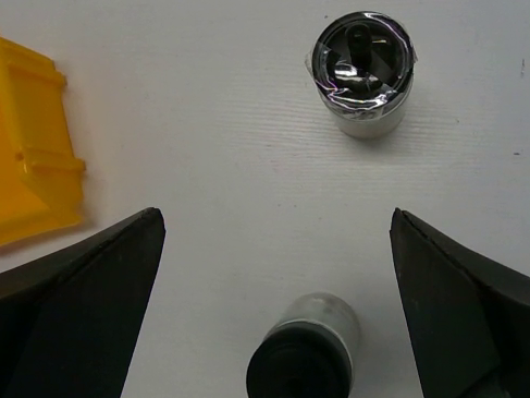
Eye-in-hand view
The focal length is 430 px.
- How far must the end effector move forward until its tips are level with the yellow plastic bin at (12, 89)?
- 18.7 cm.
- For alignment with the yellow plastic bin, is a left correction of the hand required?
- Yep.
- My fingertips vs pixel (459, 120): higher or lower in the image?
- Lower.
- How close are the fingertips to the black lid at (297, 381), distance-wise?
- 14.0 cm.
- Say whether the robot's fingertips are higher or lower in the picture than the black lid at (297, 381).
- Higher.
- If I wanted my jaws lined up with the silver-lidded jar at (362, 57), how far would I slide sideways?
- Right by 4.3 cm.
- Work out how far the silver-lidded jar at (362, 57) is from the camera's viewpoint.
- 23.4 cm.
